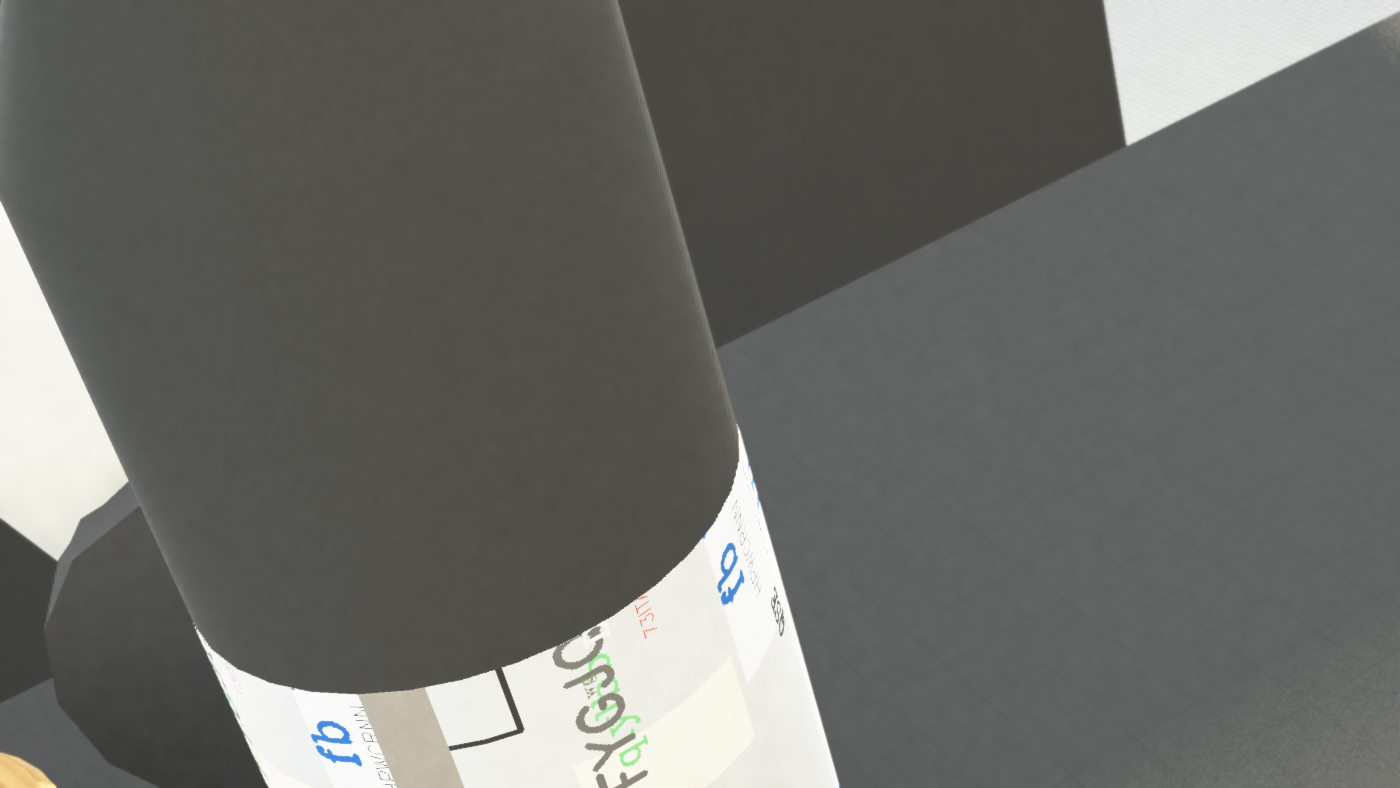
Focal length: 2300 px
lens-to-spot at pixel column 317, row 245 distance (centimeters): 28.1
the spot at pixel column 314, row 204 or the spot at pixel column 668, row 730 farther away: spot at pixel column 668, row 730
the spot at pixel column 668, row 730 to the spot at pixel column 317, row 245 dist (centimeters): 9.5
